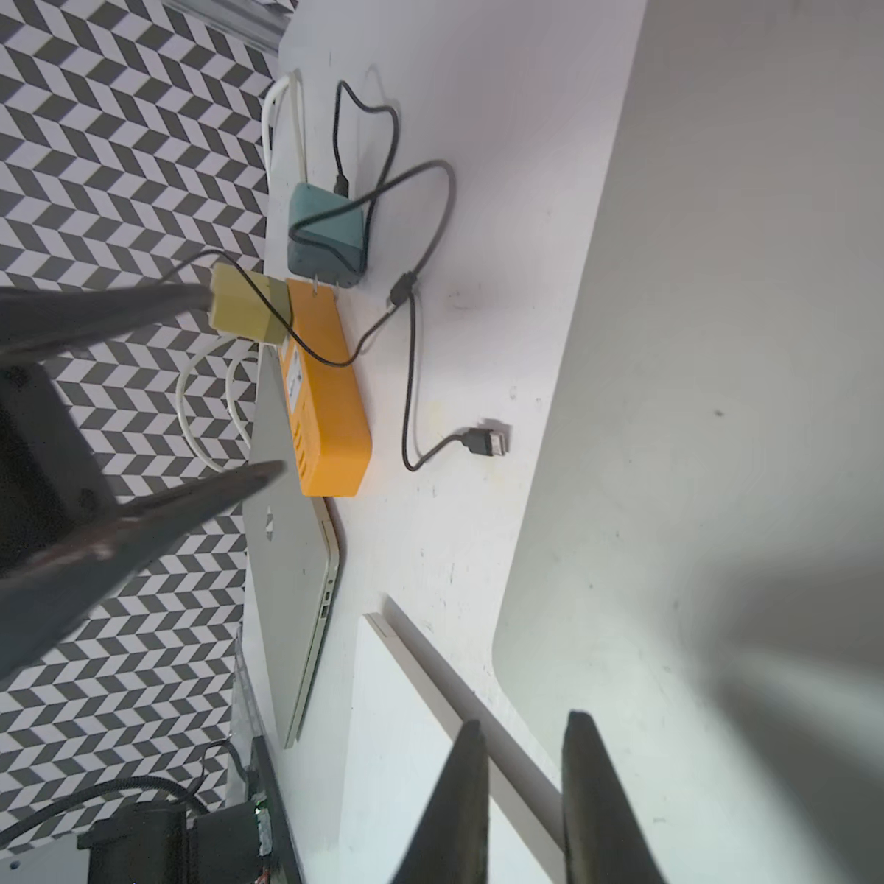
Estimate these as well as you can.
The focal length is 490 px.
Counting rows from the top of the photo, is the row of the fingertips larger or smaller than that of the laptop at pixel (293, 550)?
larger
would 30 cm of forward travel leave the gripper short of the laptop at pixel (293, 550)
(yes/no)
no
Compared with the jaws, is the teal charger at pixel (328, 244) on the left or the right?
left
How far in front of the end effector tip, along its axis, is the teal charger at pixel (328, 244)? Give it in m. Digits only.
0.247
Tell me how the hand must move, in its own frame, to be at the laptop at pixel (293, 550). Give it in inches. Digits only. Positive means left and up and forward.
(6.1, -5.6, 9.7)
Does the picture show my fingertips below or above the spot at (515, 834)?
above
